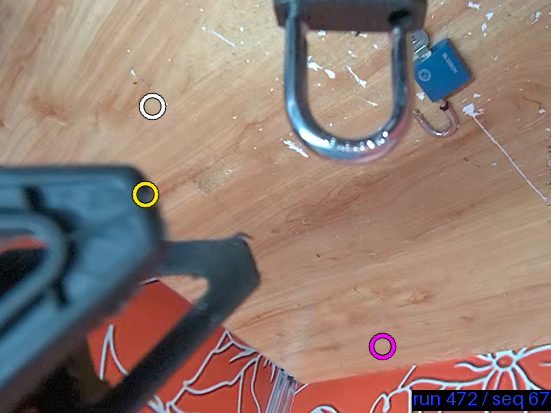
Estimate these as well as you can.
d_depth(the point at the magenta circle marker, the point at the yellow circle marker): 57.4 centimeters
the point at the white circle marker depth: 46.1 centimeters
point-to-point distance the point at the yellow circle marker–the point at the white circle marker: 41.5 centimeters
